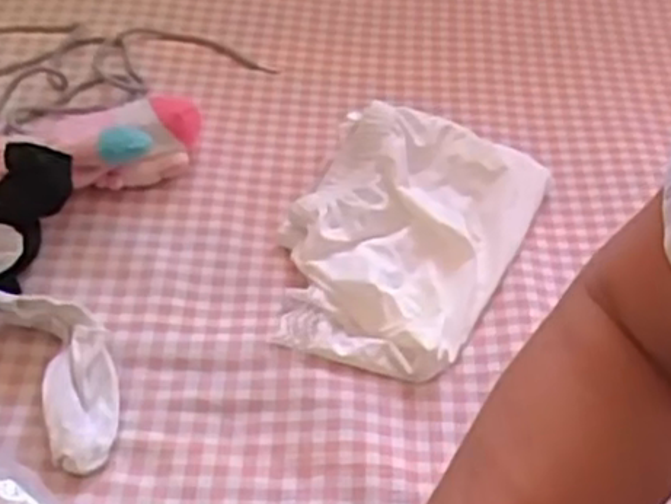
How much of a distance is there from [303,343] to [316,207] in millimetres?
104

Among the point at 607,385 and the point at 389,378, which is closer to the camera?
the point at 607,385

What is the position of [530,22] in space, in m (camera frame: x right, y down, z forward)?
(0.176, -0.206, 0.849)

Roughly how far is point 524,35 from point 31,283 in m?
0.467

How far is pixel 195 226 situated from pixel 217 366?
0.123 meters

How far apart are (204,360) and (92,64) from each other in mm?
314

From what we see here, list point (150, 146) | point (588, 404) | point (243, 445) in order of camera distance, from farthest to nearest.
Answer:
1. point (150, 146)
2. point (243, 445)
3. point (588, 404)

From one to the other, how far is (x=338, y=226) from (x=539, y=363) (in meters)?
0.322

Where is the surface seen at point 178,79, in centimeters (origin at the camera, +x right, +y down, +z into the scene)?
(-13.7, -15.2, 84.9)

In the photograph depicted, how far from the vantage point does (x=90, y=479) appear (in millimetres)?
545

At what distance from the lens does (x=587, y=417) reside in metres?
0.328

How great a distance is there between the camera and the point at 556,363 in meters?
0.339

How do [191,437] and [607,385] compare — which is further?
[191,437]

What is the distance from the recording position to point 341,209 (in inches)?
26.02

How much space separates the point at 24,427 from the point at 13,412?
13 mm

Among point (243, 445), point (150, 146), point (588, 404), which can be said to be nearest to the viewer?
point (588, 404)

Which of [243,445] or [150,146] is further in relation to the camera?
[150,146]

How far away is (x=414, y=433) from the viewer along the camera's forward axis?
1.904 feet

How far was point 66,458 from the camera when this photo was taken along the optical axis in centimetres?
53.9

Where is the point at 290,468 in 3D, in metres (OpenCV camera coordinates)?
(-0.025, 0.126, 0.561)

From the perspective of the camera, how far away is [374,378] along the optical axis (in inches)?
23.65

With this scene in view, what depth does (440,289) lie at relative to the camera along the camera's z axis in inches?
25.32

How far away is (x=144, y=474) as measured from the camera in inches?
21.83
